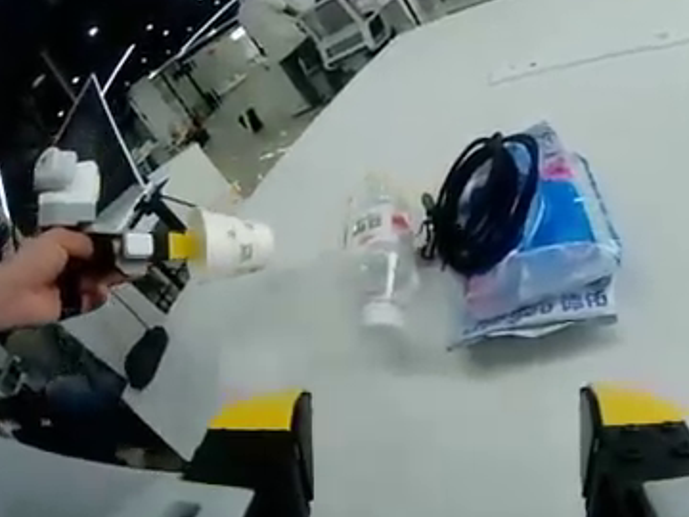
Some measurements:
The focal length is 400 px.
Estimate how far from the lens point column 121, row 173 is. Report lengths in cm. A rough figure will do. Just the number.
67
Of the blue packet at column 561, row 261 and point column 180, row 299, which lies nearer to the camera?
blue packet at column 561, row 261
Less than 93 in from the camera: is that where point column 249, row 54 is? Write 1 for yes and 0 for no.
0
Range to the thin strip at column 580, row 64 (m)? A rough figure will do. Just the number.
0.40
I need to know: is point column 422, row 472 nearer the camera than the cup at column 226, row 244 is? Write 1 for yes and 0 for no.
1
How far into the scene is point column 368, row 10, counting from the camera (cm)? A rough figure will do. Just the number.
278
